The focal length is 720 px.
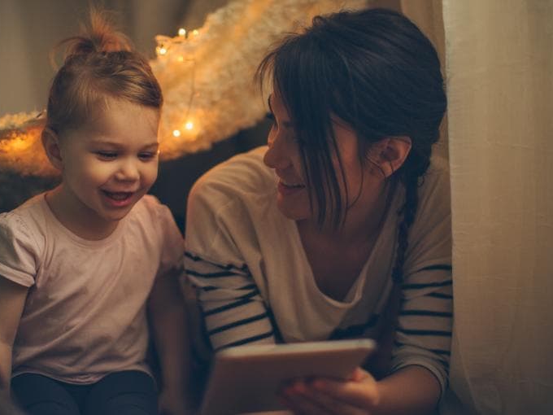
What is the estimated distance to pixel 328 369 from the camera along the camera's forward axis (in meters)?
0.93

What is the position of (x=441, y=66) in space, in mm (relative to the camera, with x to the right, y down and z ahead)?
(258, -221, 1133)

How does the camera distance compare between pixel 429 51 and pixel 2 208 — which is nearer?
pixel 429 51

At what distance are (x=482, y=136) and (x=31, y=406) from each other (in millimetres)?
755

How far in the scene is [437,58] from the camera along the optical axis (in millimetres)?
1064

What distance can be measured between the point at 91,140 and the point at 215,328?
35cm

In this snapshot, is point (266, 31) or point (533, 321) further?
point (266, 31)

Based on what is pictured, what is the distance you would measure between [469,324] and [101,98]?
63 centimetres

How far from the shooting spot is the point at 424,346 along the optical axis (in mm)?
1134

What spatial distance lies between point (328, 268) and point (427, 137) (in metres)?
0.27

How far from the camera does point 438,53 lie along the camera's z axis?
116 centimetres

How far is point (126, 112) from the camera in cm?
107

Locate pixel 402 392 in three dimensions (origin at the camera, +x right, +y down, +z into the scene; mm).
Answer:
(190, 277, 1084)

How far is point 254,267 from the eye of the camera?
3.78 feet

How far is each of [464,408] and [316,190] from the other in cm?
42

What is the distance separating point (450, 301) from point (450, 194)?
0.17 metres

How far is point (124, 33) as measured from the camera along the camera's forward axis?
1.48m

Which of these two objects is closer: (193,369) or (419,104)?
(419,104)

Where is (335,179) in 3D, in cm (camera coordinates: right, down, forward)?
(8, -4, 103)

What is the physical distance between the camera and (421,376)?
1.11 meters

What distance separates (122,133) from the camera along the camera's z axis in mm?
1061
